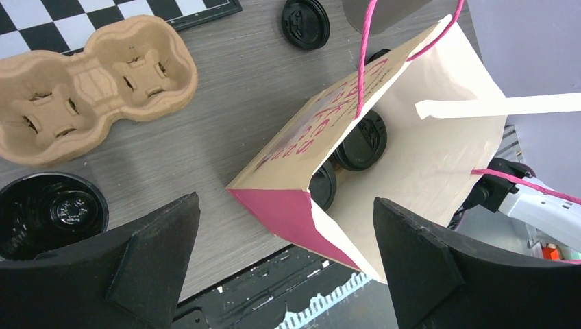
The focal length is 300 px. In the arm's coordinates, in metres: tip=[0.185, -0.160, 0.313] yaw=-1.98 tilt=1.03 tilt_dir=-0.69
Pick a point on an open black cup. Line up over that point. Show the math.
Open black cup: at (51, 214)
Spot straight below the gripper: (198, 196)
Error right in the image ≈ -0.162 m
Error up in the image ≈ -0.020 m
Image right, in the arm's axes = (cos(yaw), sin(yaw)) = (cos(-1.98), sin(-1.98)) = (-0.398, -0.917)
Image up, in the arm's axes = (-sin(yaw), cos(yaw)) = (0.917, -0.398)
Move = error right × image right + error up × image up = -0.162 × (-0.398, -0.917) + (-0.020) × (0.917, -0.398) = (0.046, 0.157) m
Target = tip + move = (0.185, -0.160) + (0.046, 0.157) = (0.231, -0.003) m
Length of the move = √(0.046² + 0.157²) = 0.164 m
Lined up already (within 0.02 m)? 0.164 ≥ 0.02, so no
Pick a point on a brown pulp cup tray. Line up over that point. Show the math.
Brown pulp cup tray: at (89, 82)
Spot straight below the gripper: (198, 196)
Error right in the image ≈ -0.126 m
Error up in the image ≈ 0.119 m
Image right, in the arm's axes = (cos(yaw), sin(yaw)) = (cos(-1.98), sin(-1.98)) = (-0.398, -0.917)
Image up, in the arm's axes = (-sin(yaw), cos(yaw)) = (0.917, -0.398)
Move = error right × image right + error up × image up = -0.126 × (-0.398, -0.917) + 0.119 × (0.917, -0.398) = (0.159, 0.068) m
Target = tip + move = (0.185, -0.160) + (0.159, 0.068) = (0.344, -0.092) m
Length of the move = √(0.159² + 0.068²) = 0.173 m
Lined up already (within 0.02 m)? 0.173 ≥ 0.02, so no
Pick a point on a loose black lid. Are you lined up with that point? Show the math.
Loose black lid: at (305, 22)
Spot straight below the gripper: (198, 196)
Error right in the image ≈ 0.162 m
Error up in the image ≈ 0.290 m
Image right, in the arm's axes = (cos(yaw), sin(yaw)) = (cos(-1.98), sin(-1.98)) = (-0.398, -0.917)
Image up, in the arm's axes = (-sin(yaw), cos(yaw)) = (0.917, -0.398)
Move = error right × image right + error up × image up = 0.162 × (-0.398, -0.917) + 0.290 × (0.917, -0.398) = (0.201, -0.264) m
Target = tip + move = (0.185, -0.160) + (0.201, -0.264) = (0.386, -0.424) m
Length of the move = √(0.201² + (-0.264)²) = 0.332 m
Lined up (within 0.02 m)? 0.332 ≥ 0.02, so no
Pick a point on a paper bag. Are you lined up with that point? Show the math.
Paper bag: at (425, 157)
Spot straight below the gripper: (198, 196)
Error right in the image ≈ 0.214 m
Error up in the image ≈ 0.045 m
Image right, in the arm's axes = (cos(yaw), sin(yaw)) = (cos(-1.98), sin(-1.98)) = (-0.398, -0.917)
Image up, in the arm's axes = (-sin(yaw), cos(yaw)) = (0.917, -0.398)
Move = error right × image right + error up × image up = 0.214 × (-0.398, -0.917) + 0.045 × (0.917, -0.398) = (-0.044, -0.214) m
Target = tip + move = (0.185, -0.160) + (-0.044, -0.214) = (0.141, -0.374) m
Length of the move = √((-0.044)² + (-0.214)²) = 0.218 m
Lined up (within 0.02 m)? 0.218 ≥ 0.02, so no
